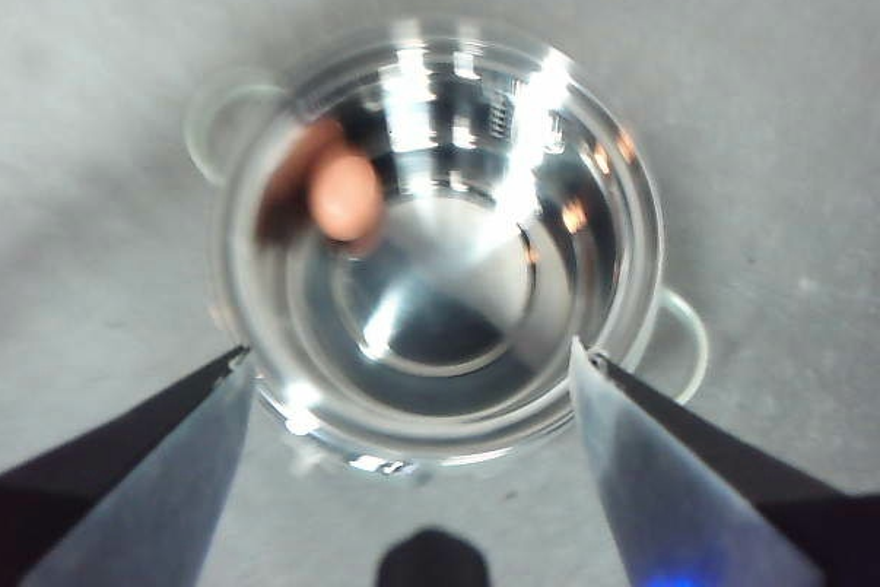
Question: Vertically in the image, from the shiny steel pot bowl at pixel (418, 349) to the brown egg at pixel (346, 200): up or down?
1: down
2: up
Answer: 2

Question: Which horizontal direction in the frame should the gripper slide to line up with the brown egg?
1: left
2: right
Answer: 1

